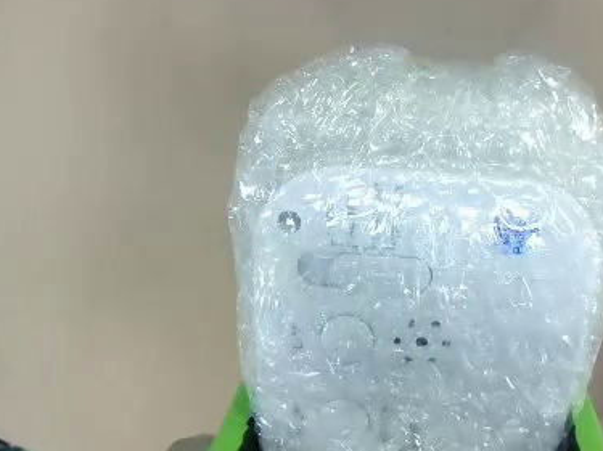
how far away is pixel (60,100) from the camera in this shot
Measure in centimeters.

That's 43.2 centimeters.

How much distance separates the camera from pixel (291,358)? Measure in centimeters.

Looks like 11.4 centimeters.

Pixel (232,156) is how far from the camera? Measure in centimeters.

It's roughly 42.2 centimeters from the lens.

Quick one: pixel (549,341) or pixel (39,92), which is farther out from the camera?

It would be pixel (39,92).

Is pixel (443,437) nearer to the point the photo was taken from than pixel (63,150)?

Yes

